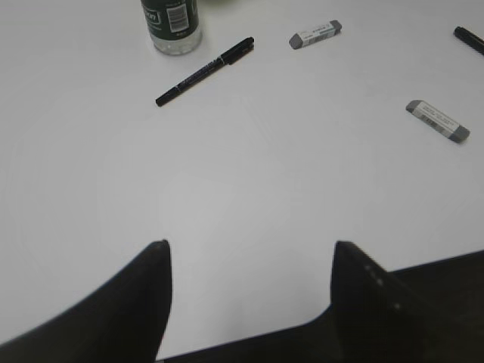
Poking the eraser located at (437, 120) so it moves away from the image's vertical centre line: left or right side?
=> left
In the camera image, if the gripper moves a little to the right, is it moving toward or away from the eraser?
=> toward
